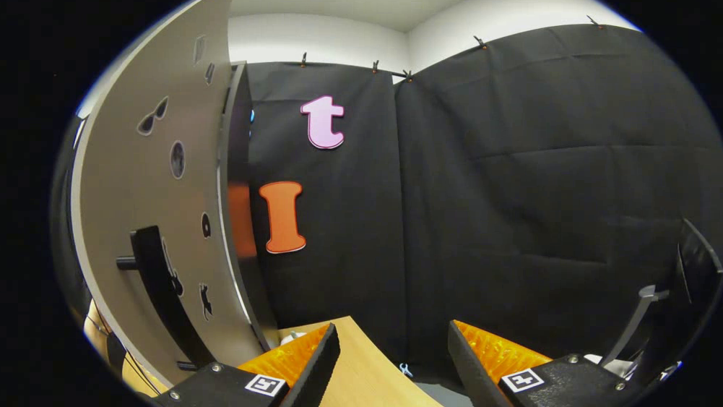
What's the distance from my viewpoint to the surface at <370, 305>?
The camera is 0.411m from the surface at <370, 305>.
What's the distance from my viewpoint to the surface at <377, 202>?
The camera is 0.419m from the surface at <377, 202>.
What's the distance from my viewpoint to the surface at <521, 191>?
The camera is 0.236m from the surface at <521, 191>.
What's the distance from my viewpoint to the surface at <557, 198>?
The camera is 0.191m from the surface at <557, 198>.
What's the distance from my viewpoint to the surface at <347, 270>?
The camera is 0.399m from the surface at <347, 270>.
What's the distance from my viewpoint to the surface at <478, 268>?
The camera is 0.293m from the surface at <478, 268>.
